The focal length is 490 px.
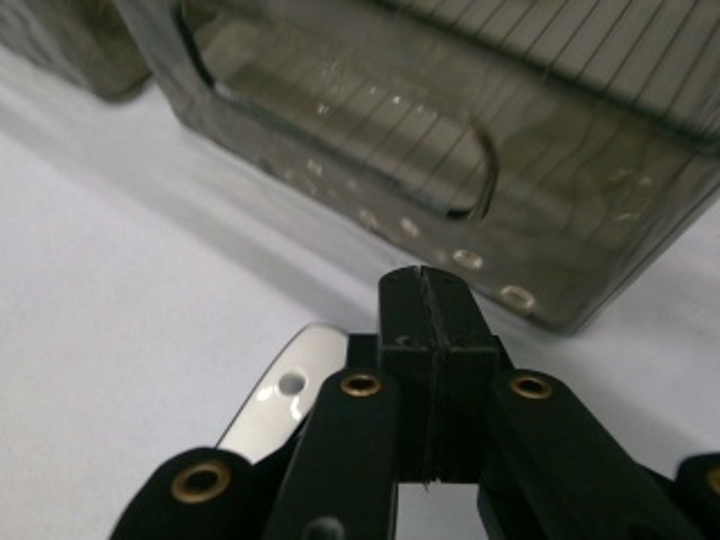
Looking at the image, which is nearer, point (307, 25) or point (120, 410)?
point (307, 25)

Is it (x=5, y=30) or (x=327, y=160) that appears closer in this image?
(x=327, y=160)

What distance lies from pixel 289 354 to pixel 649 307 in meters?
0.094

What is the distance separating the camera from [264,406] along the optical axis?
114mm

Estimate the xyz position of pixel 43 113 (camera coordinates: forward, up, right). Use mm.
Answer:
(183, 58, -117)

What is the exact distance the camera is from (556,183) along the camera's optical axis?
0.270 ft

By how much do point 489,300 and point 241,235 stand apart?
7.6cm

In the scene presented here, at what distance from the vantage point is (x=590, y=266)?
0.313ft

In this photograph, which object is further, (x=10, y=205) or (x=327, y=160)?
(x=10, y=205)

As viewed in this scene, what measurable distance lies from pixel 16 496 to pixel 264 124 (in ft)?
0.369

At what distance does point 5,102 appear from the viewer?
18.7cm

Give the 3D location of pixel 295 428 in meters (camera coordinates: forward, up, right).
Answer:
(0.105, -0.034, -0.014)

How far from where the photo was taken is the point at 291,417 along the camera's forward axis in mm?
109

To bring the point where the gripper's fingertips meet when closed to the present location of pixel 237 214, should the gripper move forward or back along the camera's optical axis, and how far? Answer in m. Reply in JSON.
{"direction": "forward", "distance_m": 0.042}

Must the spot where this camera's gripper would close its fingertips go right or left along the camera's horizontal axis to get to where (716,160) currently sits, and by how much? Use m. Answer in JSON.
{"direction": "right", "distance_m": 0.036}

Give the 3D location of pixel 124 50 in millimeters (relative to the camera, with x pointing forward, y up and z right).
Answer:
(171, 76, -82)

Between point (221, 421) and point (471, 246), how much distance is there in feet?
0.251

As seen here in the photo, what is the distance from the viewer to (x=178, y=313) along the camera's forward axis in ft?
0.461

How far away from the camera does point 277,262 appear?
14.5 centimetres

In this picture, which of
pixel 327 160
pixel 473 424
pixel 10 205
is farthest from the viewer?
pixel 10 205

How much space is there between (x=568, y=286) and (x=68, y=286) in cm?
14.0

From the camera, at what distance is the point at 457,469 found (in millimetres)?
76

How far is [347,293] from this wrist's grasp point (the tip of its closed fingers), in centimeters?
3.0

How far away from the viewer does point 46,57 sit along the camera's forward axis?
177mm

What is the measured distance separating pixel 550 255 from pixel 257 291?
0.081 meters

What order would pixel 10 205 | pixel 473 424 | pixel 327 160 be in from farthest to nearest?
1. pixel 10 205
2. pixel 327 160
3. pixel 473 424

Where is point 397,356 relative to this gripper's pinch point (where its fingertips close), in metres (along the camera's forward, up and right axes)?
(-0.039, -0.007, -0.005)
